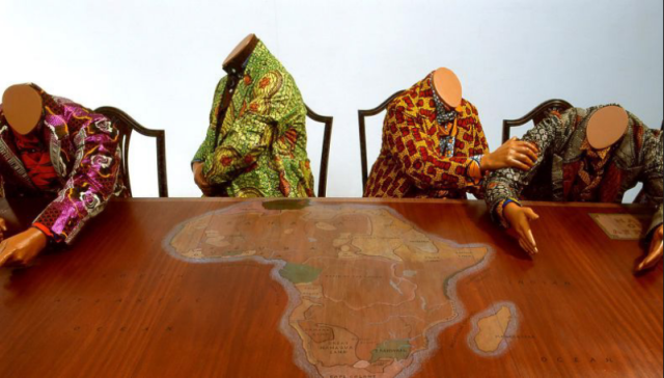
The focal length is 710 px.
- estimated width of the headless mannequin at (x=599, y=139): 48 centimetres.
- the headless mannequin at (x=599, y=139) depth estimate: 213 centimetres.
- the mannequin in green patterned robe at (x=255, y=134) z distance from camera: 245 centimetres.
